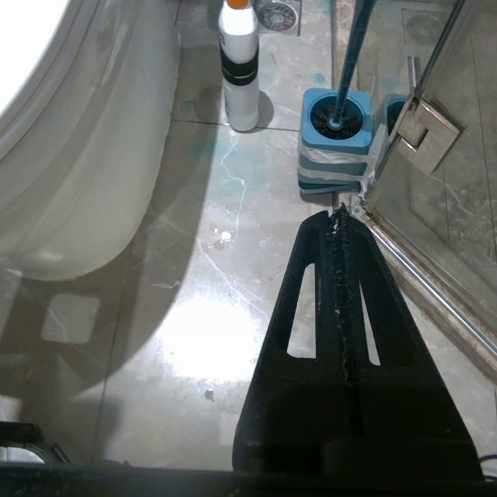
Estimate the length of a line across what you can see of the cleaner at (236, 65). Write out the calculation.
Actual size ≈ 5.4 cm
Endpoints: (222, 66), (257, 64)
Size in pixels = √((257 - 222)² + (66 - 64)²) = 35 px
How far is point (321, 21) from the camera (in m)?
0.914
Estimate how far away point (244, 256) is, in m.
0.736
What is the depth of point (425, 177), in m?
0.545
